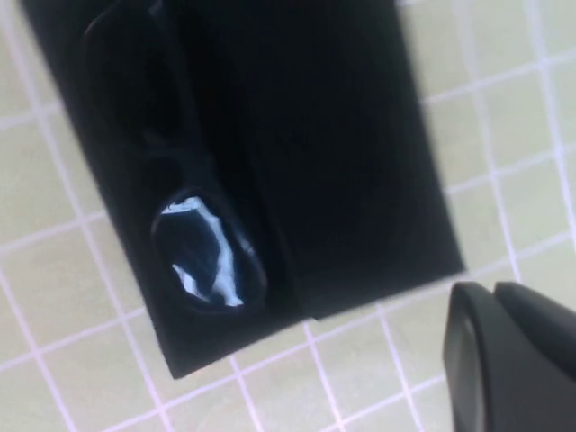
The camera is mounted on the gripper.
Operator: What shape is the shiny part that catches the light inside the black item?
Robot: A rounded oval.
Operator: The case at (342, 135) is how far from the camera? Use millimetres. Roughly is fine. Don't use digits.
Robot: Two hundred eighteen millimetres.
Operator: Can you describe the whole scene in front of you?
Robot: A black, roughly rectangular item lies at an angle on a cream surface marked with a grid of pale lines. A glossy dark oval part on its left side reflects light. Part of a dark gripper shows at the lower right, and the image is slightly blurry.
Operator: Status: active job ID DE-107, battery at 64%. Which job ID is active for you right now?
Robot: The active job ID is DE-107.
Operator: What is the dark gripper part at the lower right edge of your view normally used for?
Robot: Grasping and holding objects.
Operator: What's the as-the-crow-flies distance from the case at (342, 135) to the surface at (452, 118)? Use millimetres. Roughly is fine. Don't use digits.
Robot: Ninety-one millimetres.
